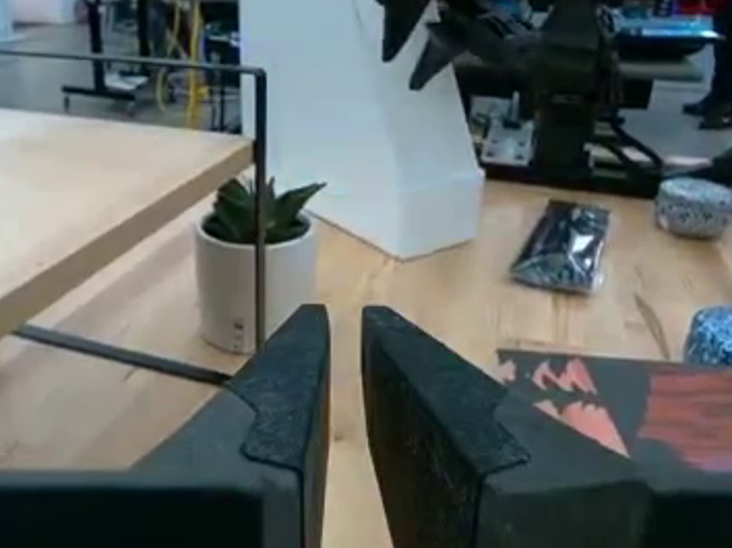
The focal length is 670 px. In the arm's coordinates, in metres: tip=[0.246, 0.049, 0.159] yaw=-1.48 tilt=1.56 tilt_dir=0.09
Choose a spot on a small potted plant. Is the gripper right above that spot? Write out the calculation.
Small potted plant: at (226, 232)
Going straight down, the gripper lands at: (342, 509)
Gap right in the picture ≈ -0.049 m
Gap up in the picture ≈ 0.288 m
Picture right, in the arm's axes = (cos(yaw), sin(yaw)) = (cos(-1.48), sin(-1.48)) = (0.091, -0.996)
Picture up, in the arm's axes = (-sin(yaw), cos(yaw)) = (0.996, 0.091)
Move = gap right × picture right + gap up × picture up = -0.049 × (0.091, -0.996) + 0.288 × (0.996, 0.091) = (0.282, 0.075) m
Goal = tip + move = (0.246, 0.049) + (0.282, 0.075) = (0.528, 0.124) m
Length of the move = √(0.282² + 0.075²) = 0.292 m
Lined up (within 0.02 m)? 0.292 ≥ 0.02, so no
